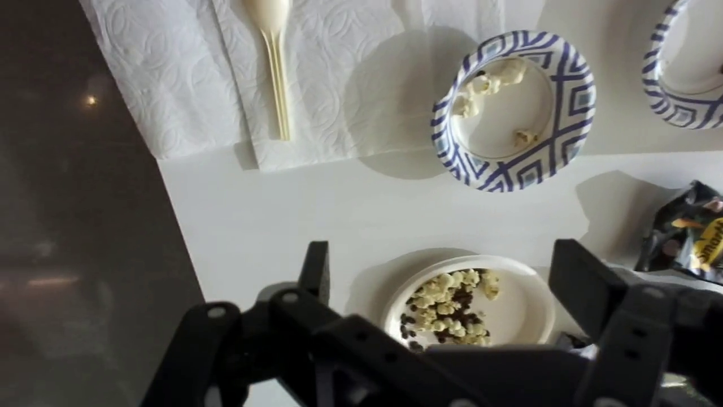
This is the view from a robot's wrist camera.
The surface at <660, 147> is it farther from camera than the surface at <526, 26>?
=> Yes.
I'm wondering how far the surface at <600, 250> is from the spoon seen at <277, 74>.
=> 16.6 inches.
How far is the surface at <660, 147> to the surface at <190, 180>?
=> 19.5 inches.
From the camera, how far is the spoon seen at <277, 74>?
=> 14.9 inches.
Judging by depth only, is the surface at <148, 251> nearer to the viewer than the surface at <190, 180>?
=> No.
What's the depth of the surface at <600, 250> in this frame?
=> 19.7 inches.
Less than 37 inches between the lens and the surface at <444, 72>?
=> Yes.
How far apart, point to point, are the surface at <70, 175> and the surface at <444, 72>?
=> 49.8 inches.
